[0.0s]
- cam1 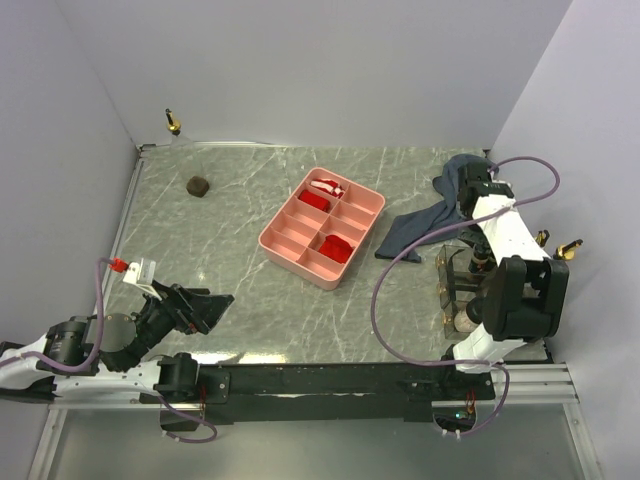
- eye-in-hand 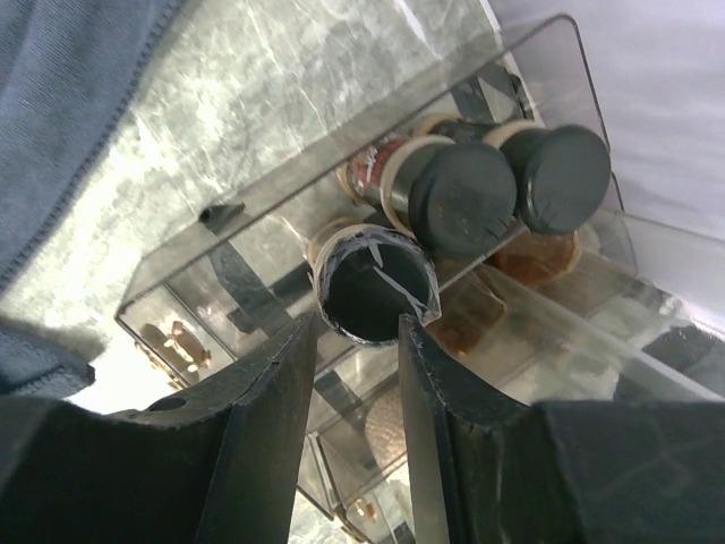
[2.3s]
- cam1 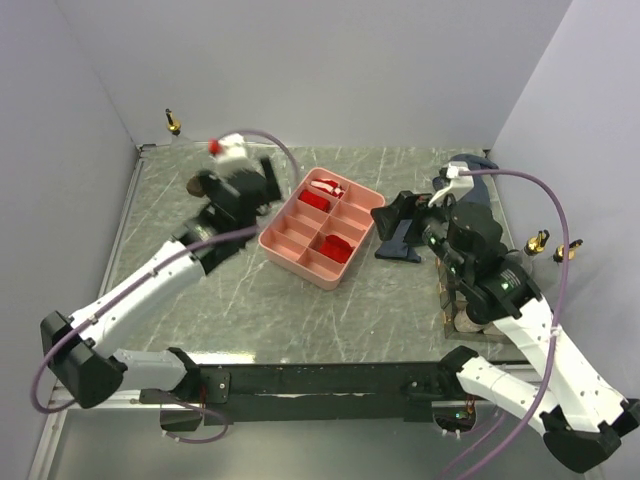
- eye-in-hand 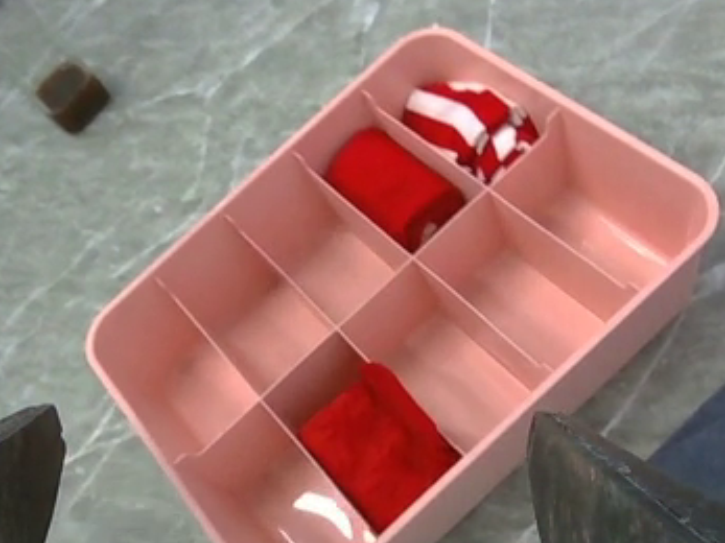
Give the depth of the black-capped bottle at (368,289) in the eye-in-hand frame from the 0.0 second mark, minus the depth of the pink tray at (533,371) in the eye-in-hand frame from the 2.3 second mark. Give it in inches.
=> -10.8 inches.
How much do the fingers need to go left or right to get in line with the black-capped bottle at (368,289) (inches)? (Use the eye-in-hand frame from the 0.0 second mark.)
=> 0.2 inches right.
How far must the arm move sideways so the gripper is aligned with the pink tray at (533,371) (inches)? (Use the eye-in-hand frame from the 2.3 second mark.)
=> 4.6 inches right.
